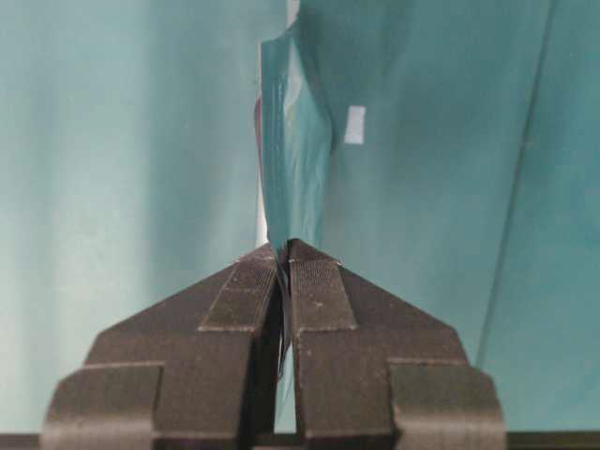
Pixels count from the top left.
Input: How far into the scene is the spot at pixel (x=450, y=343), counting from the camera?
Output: 8.5 centimeters
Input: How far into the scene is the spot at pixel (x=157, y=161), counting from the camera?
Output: 30.1 centimeters
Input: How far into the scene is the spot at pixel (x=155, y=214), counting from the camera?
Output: 31.2 centimeters
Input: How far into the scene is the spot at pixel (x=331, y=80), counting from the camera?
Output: 29.4 centimeters
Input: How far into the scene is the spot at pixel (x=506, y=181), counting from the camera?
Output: 32.1 centimeters
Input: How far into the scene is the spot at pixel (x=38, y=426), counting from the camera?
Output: 35.4 centimeters
